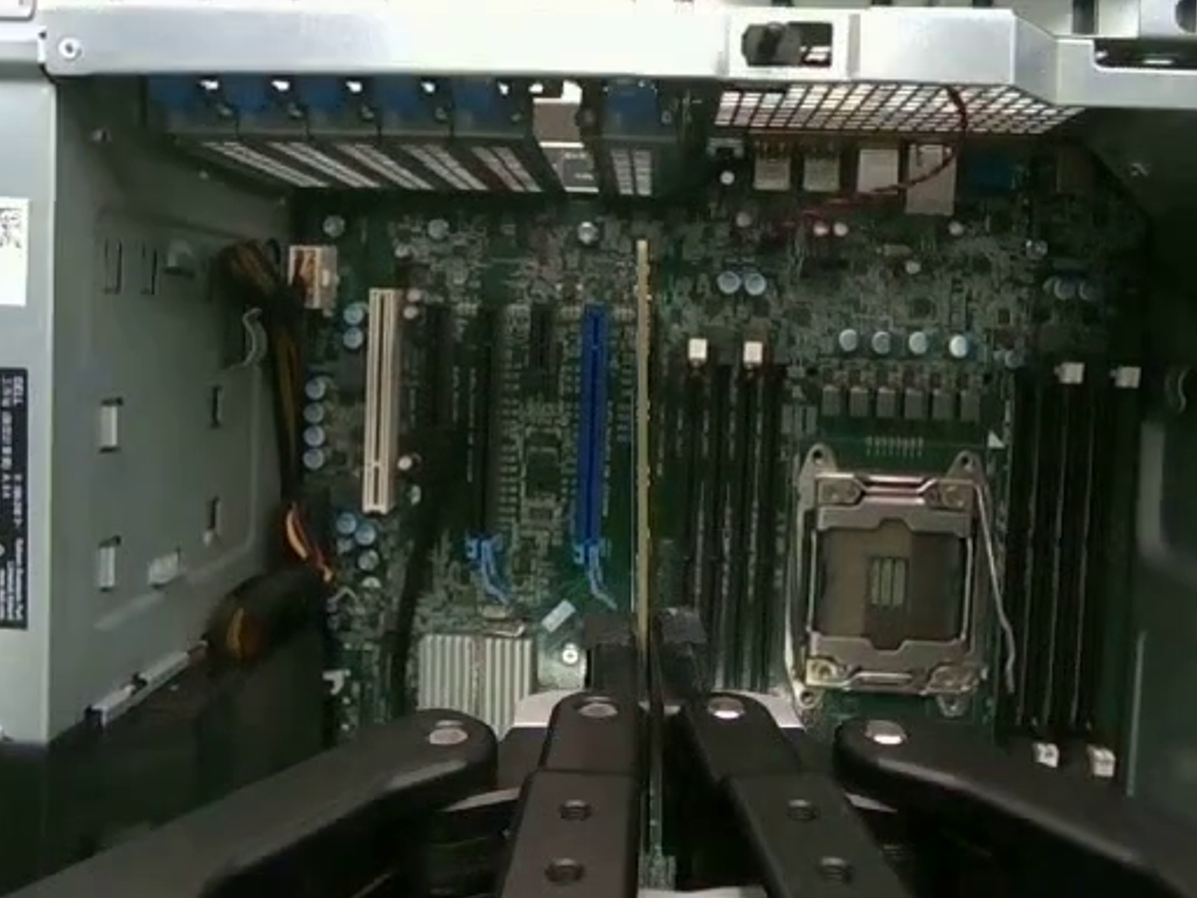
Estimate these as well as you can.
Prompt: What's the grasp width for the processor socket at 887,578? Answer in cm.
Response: Just about 7 cm.

